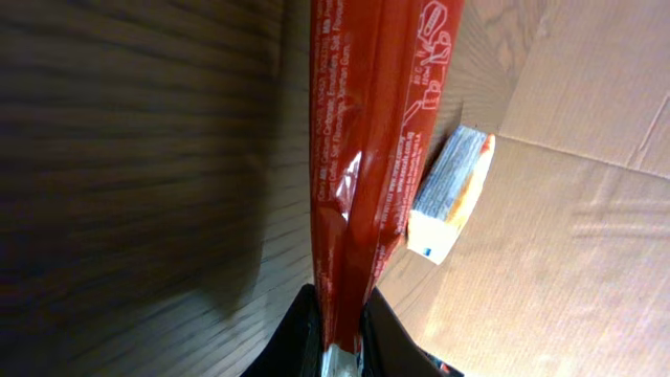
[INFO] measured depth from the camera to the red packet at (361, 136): 6.6cm
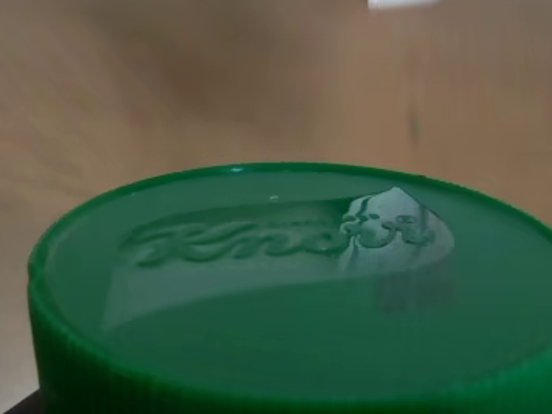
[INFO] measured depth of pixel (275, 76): 40.3cm
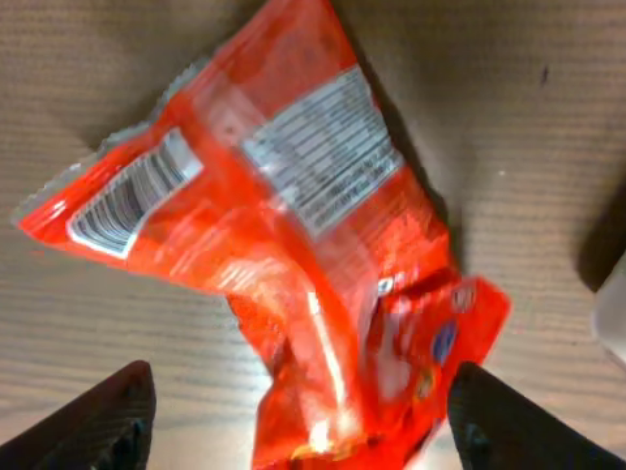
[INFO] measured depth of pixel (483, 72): 13.1cm
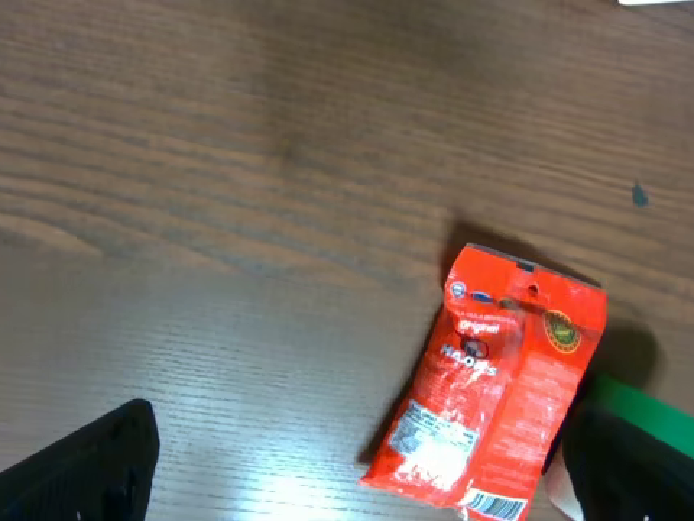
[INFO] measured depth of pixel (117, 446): 8.1cm
